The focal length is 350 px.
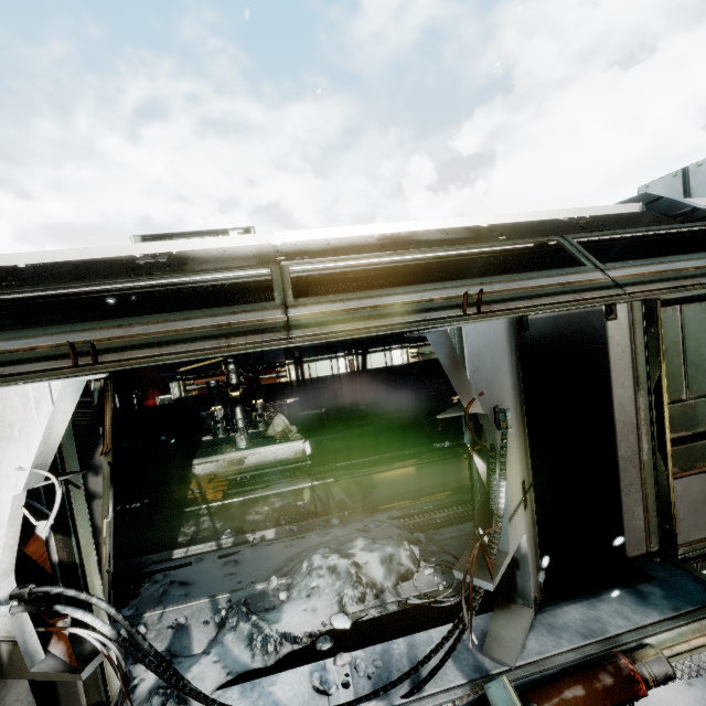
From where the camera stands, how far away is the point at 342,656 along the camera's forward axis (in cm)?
299

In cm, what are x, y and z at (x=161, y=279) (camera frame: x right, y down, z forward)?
(-202, -77, 372)

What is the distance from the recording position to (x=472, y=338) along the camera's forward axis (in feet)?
8.01

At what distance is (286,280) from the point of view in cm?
374

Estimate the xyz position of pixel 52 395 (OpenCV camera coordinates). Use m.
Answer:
(-1.73, 0.24, 2.04)

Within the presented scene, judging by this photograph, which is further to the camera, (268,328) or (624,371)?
(624,371)

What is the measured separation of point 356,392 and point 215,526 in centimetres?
601

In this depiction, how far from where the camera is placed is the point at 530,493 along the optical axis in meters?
3.29

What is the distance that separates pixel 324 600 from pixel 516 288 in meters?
3.81

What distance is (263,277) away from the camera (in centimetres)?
465

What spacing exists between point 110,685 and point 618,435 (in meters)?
5.11

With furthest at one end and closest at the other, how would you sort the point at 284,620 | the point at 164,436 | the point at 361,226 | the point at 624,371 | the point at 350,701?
1. the point at 164,436
2. the point at 361,226
3. the point at 624,371
4. the point at 284,620
5. the point at 350,701

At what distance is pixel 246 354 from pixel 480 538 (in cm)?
933

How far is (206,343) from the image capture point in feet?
10.2

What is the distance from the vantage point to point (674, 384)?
11.6ft

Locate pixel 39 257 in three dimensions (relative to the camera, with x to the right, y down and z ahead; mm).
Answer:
(-4664, -1418, 5246)

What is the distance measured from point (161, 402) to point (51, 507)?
9.88 meters

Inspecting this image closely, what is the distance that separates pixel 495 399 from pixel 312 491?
18.3 ft

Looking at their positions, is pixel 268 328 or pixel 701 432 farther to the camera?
pixel 701 432

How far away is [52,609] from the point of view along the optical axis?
2219 millimetres

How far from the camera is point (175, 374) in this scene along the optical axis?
1058 cm

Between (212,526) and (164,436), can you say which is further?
(164,436)

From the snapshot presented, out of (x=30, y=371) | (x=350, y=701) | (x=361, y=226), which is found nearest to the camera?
(x=350, y=701)
